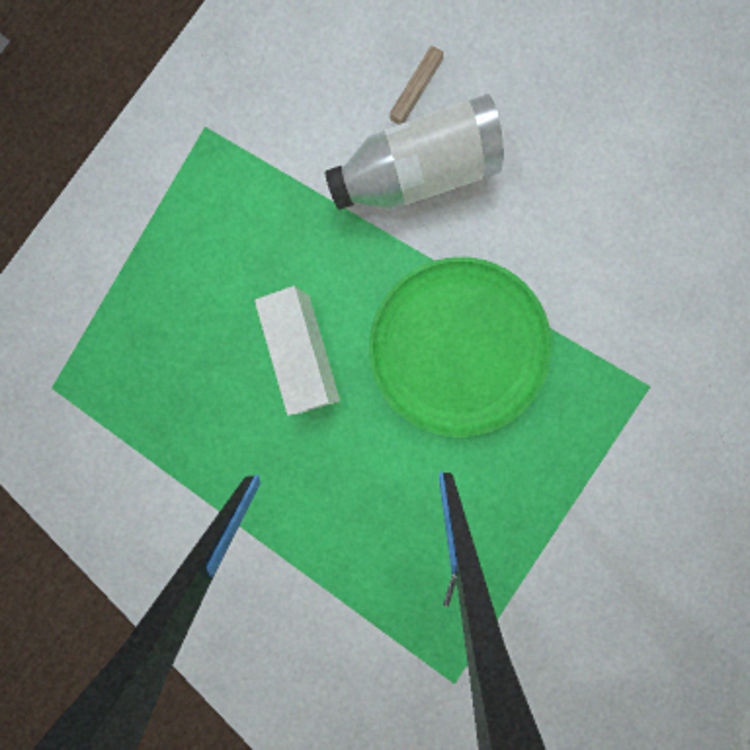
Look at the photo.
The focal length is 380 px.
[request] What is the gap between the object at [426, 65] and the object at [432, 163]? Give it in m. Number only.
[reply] 0.027
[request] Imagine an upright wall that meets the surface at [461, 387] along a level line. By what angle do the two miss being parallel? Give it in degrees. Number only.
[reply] 90
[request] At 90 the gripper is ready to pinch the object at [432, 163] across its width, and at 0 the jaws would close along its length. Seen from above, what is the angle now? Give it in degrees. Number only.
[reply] 15
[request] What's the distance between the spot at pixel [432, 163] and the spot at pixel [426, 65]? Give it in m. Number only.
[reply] 0.115
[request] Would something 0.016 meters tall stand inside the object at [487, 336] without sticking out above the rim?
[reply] No
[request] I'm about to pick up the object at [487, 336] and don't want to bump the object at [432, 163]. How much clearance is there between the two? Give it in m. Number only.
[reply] 0.049
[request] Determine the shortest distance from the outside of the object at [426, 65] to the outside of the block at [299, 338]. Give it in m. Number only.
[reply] 0.166
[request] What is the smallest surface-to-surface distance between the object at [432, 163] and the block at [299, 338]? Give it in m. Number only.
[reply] 0.071
